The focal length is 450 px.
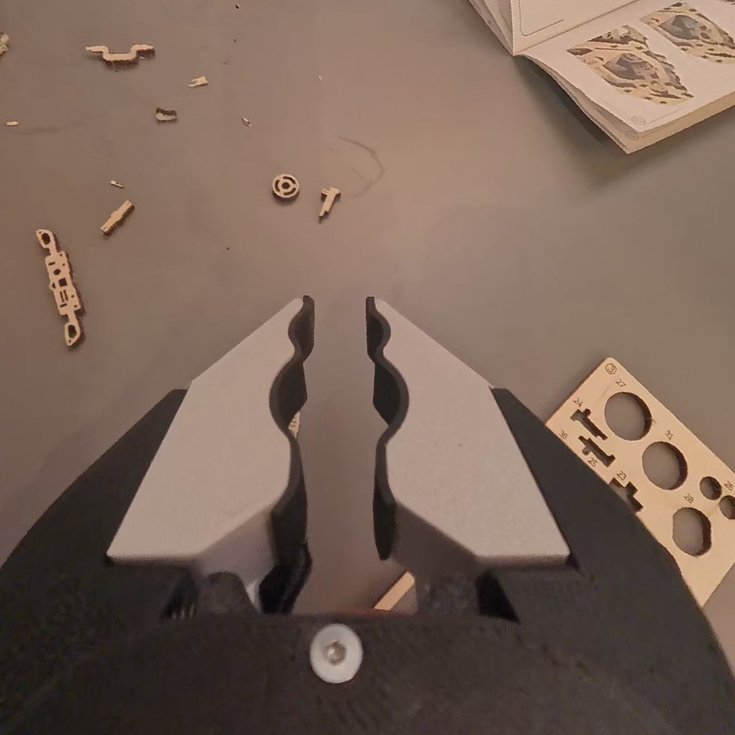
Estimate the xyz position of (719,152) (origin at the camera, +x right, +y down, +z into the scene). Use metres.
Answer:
(0.189, -0.117, 0.247)

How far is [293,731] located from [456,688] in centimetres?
1.7

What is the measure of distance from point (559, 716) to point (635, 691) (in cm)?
1.2

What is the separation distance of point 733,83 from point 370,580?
298mm

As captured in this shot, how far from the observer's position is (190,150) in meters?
0.21

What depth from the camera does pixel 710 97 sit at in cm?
22.6

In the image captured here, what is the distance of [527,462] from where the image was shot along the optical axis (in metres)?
0.08

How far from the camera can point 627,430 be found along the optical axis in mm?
207

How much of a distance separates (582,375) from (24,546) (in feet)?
0.69

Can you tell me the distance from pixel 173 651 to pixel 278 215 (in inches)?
7.52

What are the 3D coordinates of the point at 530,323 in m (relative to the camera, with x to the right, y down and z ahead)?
(0.076, -0.022, 0.212)

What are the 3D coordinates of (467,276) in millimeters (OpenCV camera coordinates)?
(47, -45, 214)

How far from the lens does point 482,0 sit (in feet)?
0.79

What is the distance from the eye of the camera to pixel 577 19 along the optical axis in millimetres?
251

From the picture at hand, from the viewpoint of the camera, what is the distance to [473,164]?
22.7cm

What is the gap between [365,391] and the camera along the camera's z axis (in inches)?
7.71

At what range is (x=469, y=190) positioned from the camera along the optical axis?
0.733 feet
